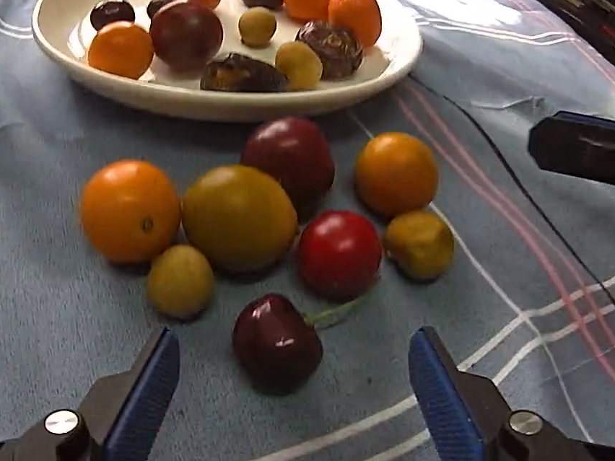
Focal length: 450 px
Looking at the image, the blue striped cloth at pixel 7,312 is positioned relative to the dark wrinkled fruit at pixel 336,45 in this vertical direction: down.
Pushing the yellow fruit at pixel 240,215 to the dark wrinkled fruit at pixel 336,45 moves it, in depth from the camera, farther
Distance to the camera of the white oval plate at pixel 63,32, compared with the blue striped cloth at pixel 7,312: farther.
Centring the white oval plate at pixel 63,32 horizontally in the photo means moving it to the right.
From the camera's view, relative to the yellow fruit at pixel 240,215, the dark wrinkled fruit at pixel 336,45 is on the right.
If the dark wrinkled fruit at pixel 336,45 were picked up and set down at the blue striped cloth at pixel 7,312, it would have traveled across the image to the left.
